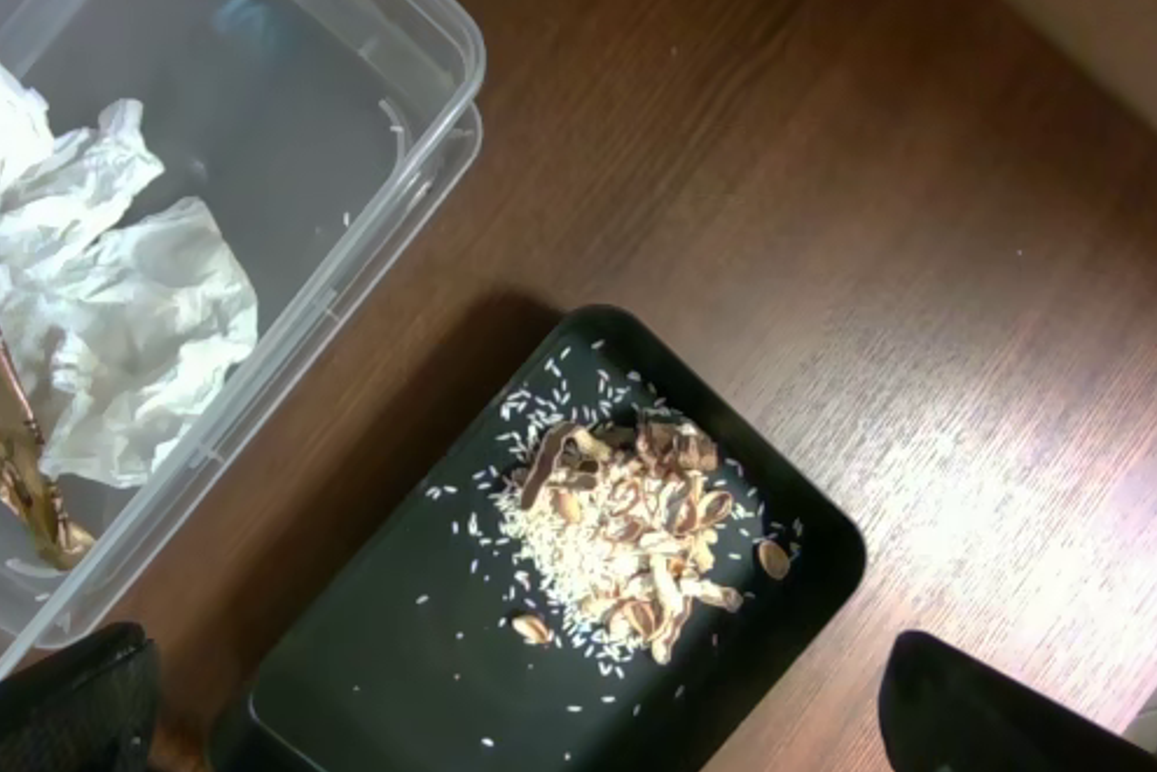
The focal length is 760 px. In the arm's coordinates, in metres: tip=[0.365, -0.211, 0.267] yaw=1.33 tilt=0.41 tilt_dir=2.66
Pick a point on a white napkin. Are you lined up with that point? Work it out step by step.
White napkin: pixel (125, 305)
Spot straight below the gripper: (459, 445)
Offset right in the picture ≈ -0.144 m
Offset up in the picture ≈ 0.061 m
Picture right, in the arm's axes = (cos(yaw), sin(yaw)) = (cos(1.33), sin(1.33)) = (0.238, 0.971)
Picture up, in the arm's axes = (-sin(yaw), cos(yaw)) = (-0.971, 0.238)
Move = offset right × picture right + offset up × picture up = -0.144 × (0.238, 0.971) + 0.061 × (-0.971, 0.238) = (-0.094, -0.125) m
Target = tip + move = (0.365, -0.211) + (-0.094, -0.125) = (0.271, -0.336) m
Distance to move = √((-0.094)² + (-0.125)²) = 0.156 m
Lined up (within 0.02 m)? 0.156 ≥ 0.02, so no
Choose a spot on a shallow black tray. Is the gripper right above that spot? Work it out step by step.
Shallow black tray: pixel (363, 719)
Spot straight below the gripper: (459, 445)
Offset right in the picture ≈ -0.045 m
Offset up in the picture ≈ -0.136 m
Picture right, in the arm's axes = (cos(yaw), sin(yaw)) = (cos(1.33), sin(1.33)) = (0.238, 0.971)
Picture up, in the arm's axes = (-sin(yaw), cos(yaw)) = (-0.971, 0.238)
Move = offset right × picture right + offset up × picture up = -0.045 × (0.238, 0.971) + (-0.136) × (-0.971, 0.238) = (0.121, -0.076) m
Target = tip + move = (0.365, -0.211) + (0.121, -0.076) = (0.486, -0.287) m
Distance to move = √(0.121² + (-0.076)²) = 0.143 m
Lined up (within 0.02 m)? 0.143 ≥ 0.02, so no
